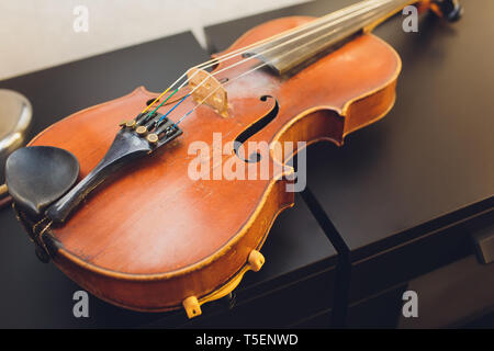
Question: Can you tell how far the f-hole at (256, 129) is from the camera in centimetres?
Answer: about 54.0cm

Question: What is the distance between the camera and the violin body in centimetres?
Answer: about 46.9cm

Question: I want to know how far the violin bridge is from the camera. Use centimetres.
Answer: about 54.3cm

